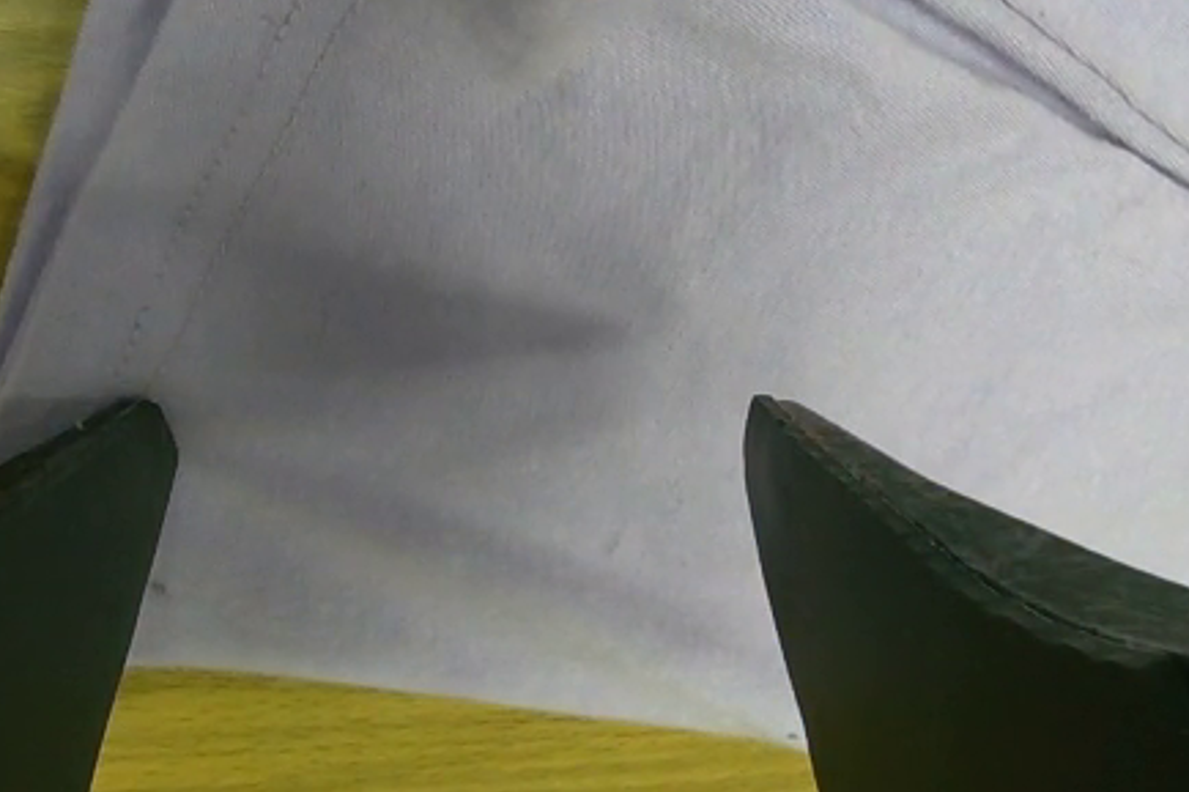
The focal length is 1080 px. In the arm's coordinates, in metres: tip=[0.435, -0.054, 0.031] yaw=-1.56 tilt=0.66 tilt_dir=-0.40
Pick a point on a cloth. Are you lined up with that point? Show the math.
Cloth: at (845, 28)
Where the gripper would land if lowered vertically: (429, 384)
Offset right in the picture ≈ 0.065 m
Offset up in the picture ≈ 0.051 m
Picture right, in the arm's axes = (cos(yaw), sin(yaw)) = (cos(-1.56), sin(-1.56)) = (0.011, -1.000)
Picture up, in the arm's axes = (-sin(yaw), cos(yaw)) = (1.000, 0.011)
Move = offset right × picture right + offset up × picture up = 0.065 × (0.011, -1.000) + 0.051 × (1.000, 0.011) = (0.052, -0.064) m
New position = tip + move = (0.435, -0.054) + (0.052, -0.064) = (0.487, -0.118) m
Length of the move = √(0.052² + (-0.064)²) = 0.082 m
Lined up (within 0.02 m)? 0.082 ≥ 0.02, so no
